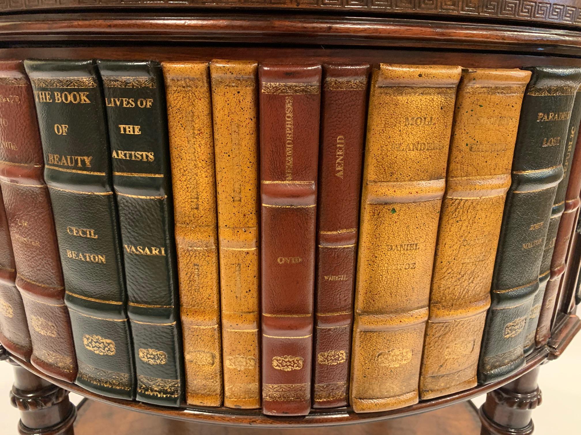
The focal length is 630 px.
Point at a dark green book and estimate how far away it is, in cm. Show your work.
Pixel: (146, 223)
Edges: (129, 62), (162, 404)
Apparent span = √((162 − 129)² + (404 − 62)²) = 344 px
Actual span ≈ 20.0 cm
Depth = focal length × actual span ÷ apparent span = 630 × 20.0 ÷ 344 = 36.6 cm
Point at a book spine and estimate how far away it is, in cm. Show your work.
Pixel: (287, 232)
Edges: (287, 415), (290, 66)
Apparent span = √((290 − 287)² + (415 − 66)²) = 349 px
Actual span ≈ 20.0 cm
Depth = focal length × actual span ÷ apparent span = 630 × 20.0 ÷ 349 = 36.1 cm
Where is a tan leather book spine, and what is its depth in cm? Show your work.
Pixel: (239, 225)
Edges: (230, 60), (241, 405)
Apparent span = √((241 − 230)² + (405 − 60)²) = 345 px
Actual span ≈ 20.0 cm
Depth = focal length × actual span ÷ apparent span = 630 × 20.0 ÷ 345 = 36.5 cm
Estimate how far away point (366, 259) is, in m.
0.377
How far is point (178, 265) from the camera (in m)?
0.380
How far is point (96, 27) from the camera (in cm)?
34.2
